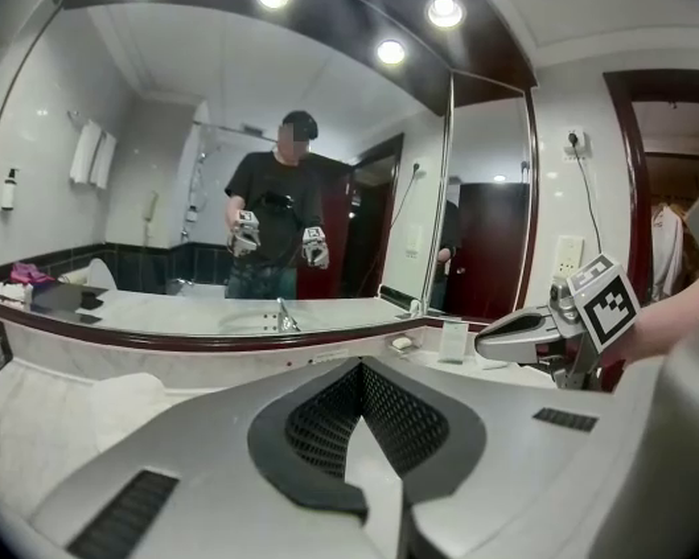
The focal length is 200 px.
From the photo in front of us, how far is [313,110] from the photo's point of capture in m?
1.226

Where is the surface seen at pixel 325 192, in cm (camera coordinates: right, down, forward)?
(-22.2, -78.6, 168.9)

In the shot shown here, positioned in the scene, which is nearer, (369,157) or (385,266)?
(385,266)

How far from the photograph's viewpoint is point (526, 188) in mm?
575

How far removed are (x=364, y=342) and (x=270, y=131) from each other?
80.65 inches

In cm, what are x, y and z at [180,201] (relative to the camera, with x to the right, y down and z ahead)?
(-145.7, -62.3, 133.7)

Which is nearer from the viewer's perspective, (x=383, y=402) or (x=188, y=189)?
(x=383, y=402)

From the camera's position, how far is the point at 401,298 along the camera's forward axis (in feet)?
3.790

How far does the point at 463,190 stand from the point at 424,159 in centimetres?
105.7

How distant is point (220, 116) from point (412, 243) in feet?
6.201

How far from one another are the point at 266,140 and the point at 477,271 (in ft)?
8.118

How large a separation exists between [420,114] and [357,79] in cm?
46.9

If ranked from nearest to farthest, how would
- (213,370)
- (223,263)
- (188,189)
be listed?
1. (213,370)
2. (188,189)
3. (223,263)

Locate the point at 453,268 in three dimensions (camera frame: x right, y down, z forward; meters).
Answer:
(1.044, -0.091, 1.847)

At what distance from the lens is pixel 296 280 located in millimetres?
1165

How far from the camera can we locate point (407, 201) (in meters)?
1.120

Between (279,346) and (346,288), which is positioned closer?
(279,346)

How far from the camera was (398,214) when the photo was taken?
1.190m

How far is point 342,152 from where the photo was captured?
1772mm

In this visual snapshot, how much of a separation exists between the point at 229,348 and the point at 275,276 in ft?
2.346

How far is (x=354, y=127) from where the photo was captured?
141.7 cm

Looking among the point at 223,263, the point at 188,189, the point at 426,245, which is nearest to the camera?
the point at 426,245

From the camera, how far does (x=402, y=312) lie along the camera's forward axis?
1.087 m
